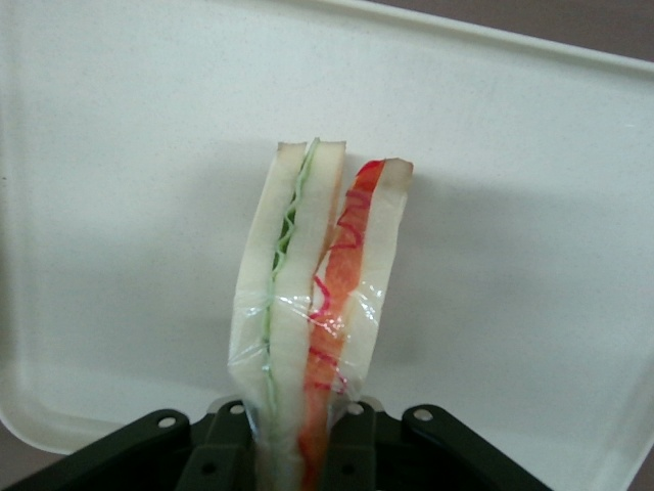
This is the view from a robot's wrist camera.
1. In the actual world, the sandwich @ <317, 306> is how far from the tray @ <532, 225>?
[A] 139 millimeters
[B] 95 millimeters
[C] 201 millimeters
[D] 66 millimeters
[A] 139 millimeters
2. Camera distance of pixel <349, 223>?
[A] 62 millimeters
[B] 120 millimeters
[B] 120 millimeters
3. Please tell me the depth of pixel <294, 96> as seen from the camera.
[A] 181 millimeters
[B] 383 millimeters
[A] 181 millimeters
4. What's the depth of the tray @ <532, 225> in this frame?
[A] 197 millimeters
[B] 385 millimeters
[A] 197 millimeters
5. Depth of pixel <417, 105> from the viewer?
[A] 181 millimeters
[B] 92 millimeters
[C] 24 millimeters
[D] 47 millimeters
[A] 181 millimeters
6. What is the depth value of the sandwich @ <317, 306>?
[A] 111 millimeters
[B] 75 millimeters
[A] 111 millimeters
